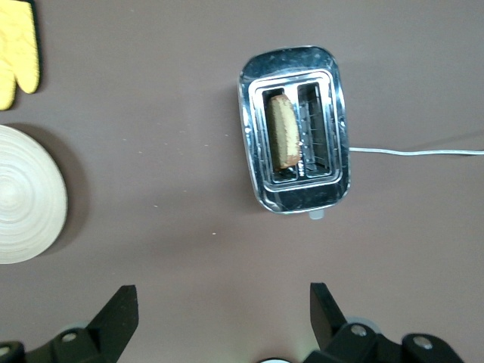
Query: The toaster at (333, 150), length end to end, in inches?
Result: 9.7 inches.
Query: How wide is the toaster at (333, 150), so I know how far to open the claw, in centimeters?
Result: 15.4 centimeters.
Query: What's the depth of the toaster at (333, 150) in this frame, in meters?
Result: 0.448 meters.
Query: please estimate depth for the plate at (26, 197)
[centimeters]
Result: 61.4 centimeters.
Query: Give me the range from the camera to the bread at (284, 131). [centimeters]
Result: 40.6 centimeters.
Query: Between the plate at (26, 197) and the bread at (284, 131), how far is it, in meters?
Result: 0.566 meters.
